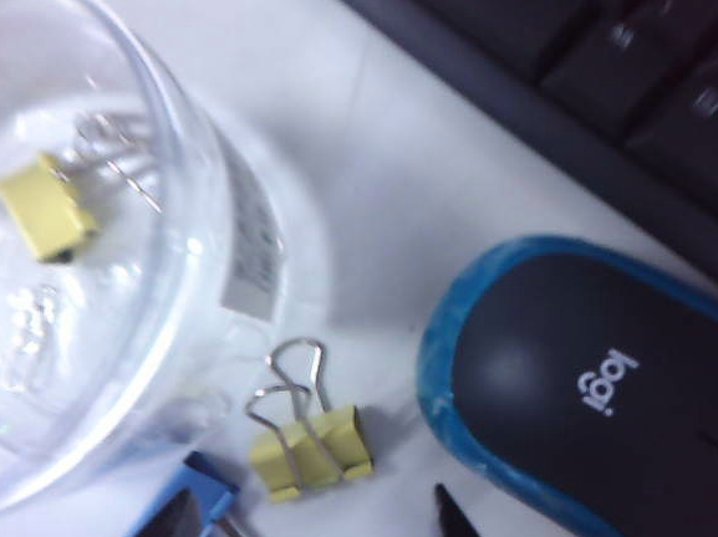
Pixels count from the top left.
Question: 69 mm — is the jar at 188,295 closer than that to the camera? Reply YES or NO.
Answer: NO.

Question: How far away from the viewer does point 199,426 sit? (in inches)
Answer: 5.7 in.

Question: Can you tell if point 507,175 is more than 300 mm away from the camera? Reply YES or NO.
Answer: NO.

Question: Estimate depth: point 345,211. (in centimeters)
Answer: 15.1 cm.

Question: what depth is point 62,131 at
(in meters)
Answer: 0.162 m.

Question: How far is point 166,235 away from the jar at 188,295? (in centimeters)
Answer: 1.1 cm.

